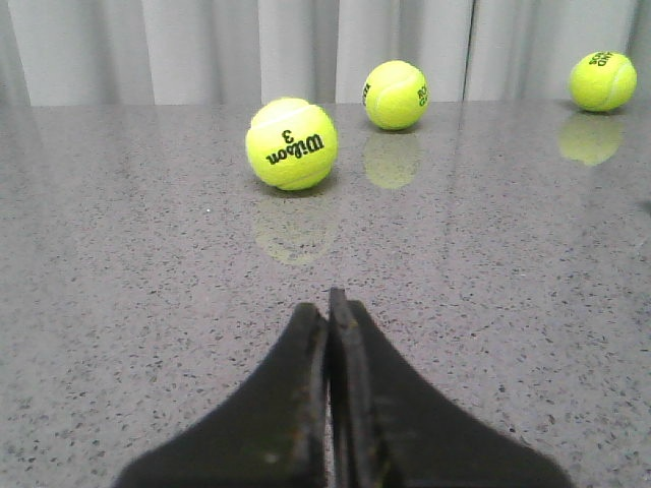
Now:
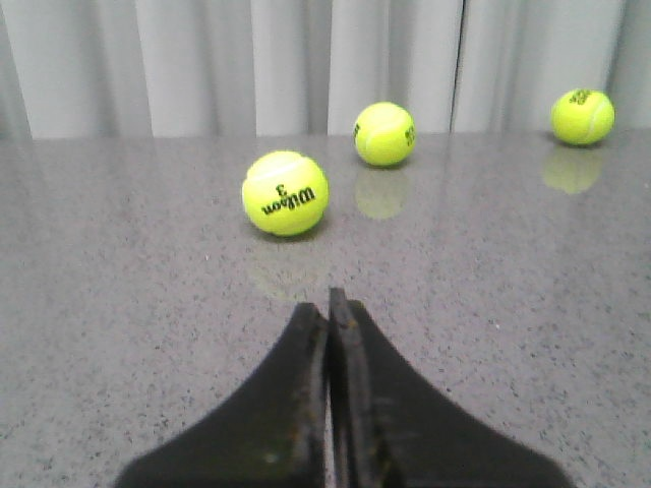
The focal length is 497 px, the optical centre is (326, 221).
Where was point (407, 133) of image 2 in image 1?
[419, 92]
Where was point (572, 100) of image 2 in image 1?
[592, 62]
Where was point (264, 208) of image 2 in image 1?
[270, 157]
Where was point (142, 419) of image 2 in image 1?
[135, 359]
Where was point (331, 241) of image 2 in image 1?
[340, 196]
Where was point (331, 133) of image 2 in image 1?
[339, 101]
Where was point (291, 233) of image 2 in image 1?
[298, 187]
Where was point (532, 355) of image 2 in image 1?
[563, 300]
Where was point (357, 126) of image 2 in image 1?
[367, 86]
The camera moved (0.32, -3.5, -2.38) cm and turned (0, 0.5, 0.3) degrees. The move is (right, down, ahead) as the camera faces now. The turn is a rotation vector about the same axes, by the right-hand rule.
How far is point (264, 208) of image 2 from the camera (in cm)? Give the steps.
In image 1: (270, 157)
Lens distortion: small
Corrected for the turn = (270, 157) rotated by (0, -0.5, -0.3) degrees = (265, 157)
Parallax in y = 157 - 208 = -51 px
Pixels from centre = 157 - 221 = -64 px
Depth = (focal length × move down - pixels from centre × move ahead) / parallax = (497 × (-3.5) - (-64) × (-2.38)) / (-51) = (-1739.5 - 152.32) / (-51) = -1891.82 / (-51) = 37.1 cm
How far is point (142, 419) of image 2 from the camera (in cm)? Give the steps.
In image 1: (135, 359)
Lens distortion: small
Corrected for the turn = (135, 359) rotated by (0, -0.5, -0.3) degrees = (131, 360)
Parallax in y = 360 - 419 = -59 px
Pixels from centre = 360 - 221 = 139 px
Depth = (focal length × move down - pixels from centre × move ahead) / parallax = (497 × (-3.5) - 139 × (-2.38)) / (-59) = (-1739.5 - (-330.82)) / (-59) = -1408.68 / (-59) = 23.9 cm
